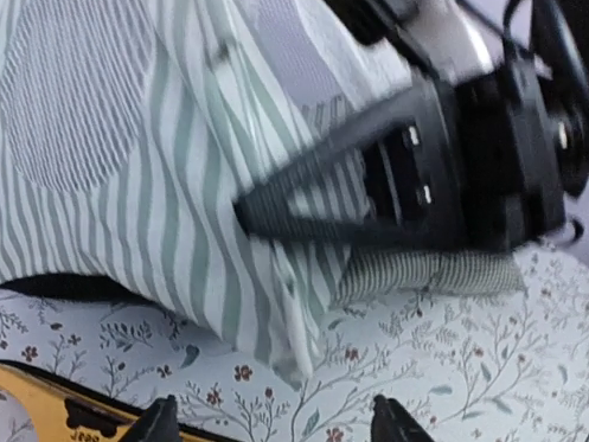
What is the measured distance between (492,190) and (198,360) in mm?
289

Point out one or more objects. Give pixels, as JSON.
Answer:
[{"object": "pet tent", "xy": [179, 215]}]

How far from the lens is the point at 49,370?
0.292 meters

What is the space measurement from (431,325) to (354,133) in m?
0.333

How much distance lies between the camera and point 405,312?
0.420m

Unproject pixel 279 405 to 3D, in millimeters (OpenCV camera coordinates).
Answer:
(-12, 153, 312)

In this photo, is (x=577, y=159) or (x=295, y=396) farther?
(x=295, y=396)

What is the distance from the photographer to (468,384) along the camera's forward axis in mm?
349

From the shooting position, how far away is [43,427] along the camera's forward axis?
0.212 m

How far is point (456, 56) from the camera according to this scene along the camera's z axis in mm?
147

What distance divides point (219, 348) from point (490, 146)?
29.6 cm

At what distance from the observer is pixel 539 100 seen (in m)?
0.117

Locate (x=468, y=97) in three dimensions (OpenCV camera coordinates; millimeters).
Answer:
(64, -45, 135)

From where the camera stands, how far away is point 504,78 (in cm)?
11.8

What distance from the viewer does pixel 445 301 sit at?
442 millimetres

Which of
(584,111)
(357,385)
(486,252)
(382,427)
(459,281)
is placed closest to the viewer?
(382,427)

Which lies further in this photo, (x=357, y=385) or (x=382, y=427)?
(x=357, y=385)

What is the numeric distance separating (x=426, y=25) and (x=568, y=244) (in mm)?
605
